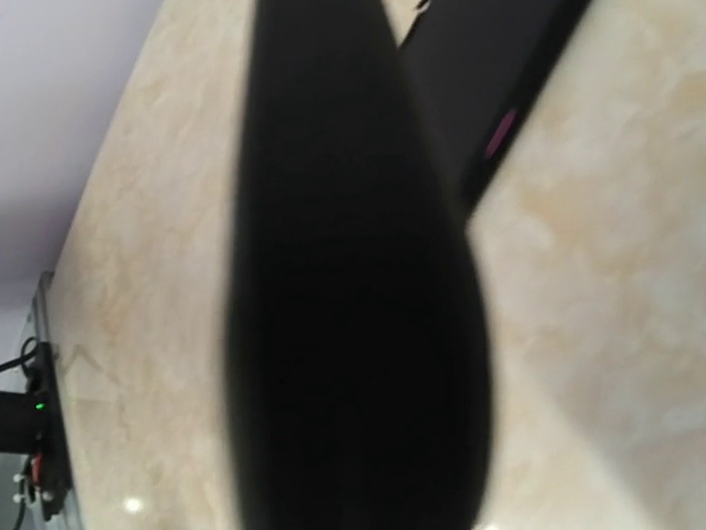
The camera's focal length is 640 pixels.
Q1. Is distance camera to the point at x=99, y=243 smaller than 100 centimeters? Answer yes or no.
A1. yes

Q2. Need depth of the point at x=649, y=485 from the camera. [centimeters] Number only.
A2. 16.6

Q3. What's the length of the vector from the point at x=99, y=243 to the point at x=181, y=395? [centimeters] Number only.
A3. 26.1

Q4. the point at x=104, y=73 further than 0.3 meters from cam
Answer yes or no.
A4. yes

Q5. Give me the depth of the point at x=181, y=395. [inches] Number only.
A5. 15.4

